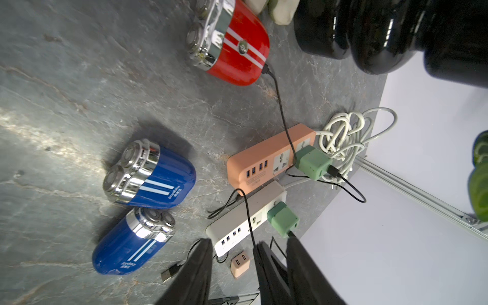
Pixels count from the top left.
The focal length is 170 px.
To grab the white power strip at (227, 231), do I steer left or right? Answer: Left
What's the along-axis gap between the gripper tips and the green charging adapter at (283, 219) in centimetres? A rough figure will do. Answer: Approx. 16 cm
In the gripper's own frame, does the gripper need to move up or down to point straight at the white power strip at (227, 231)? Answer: Down
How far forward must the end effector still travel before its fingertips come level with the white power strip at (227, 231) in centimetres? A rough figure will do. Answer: Approx. 13 cm
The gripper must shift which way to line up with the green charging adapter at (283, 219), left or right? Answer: Right
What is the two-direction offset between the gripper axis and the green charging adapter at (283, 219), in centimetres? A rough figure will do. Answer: Right 7 cm, then down 15 cm
